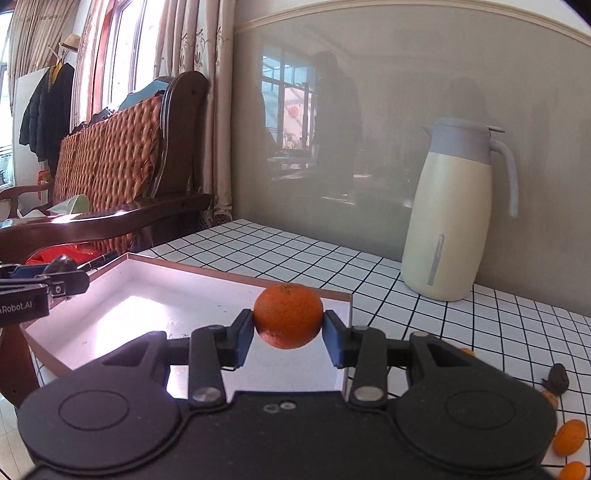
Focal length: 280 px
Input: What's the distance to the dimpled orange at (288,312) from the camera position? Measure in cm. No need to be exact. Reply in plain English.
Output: 13 cm from the camera.
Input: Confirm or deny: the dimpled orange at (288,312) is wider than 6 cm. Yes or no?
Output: no
